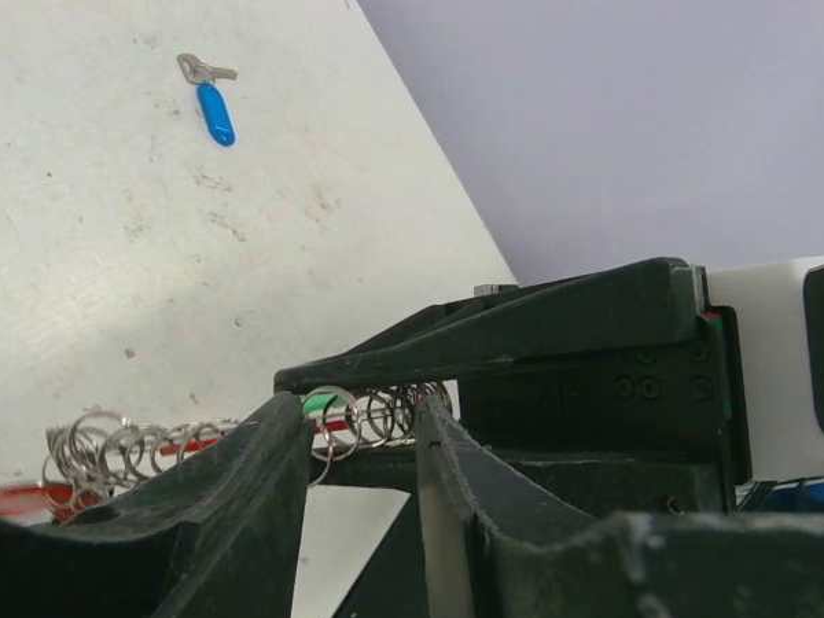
**Question:** How far would my fingertips travel in a straight line to get to the blue-capped key at (201, 74)? Tell me briefly.
**Answer:** The distance separating the blue-capped key at (201, 74) from the fingertips is 36.9 centimeters.

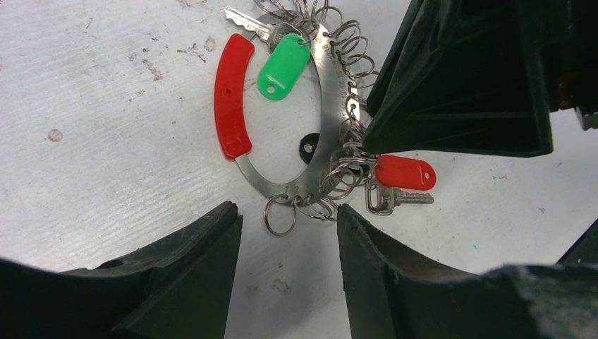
**Question:** How far would my fingertips travel in a straight line to get to the green key at (281, 70)? Tell me briefly.
**Answer:** The distance separating the green key at (281, 70) from the fingertips is 9.5 centimeters.

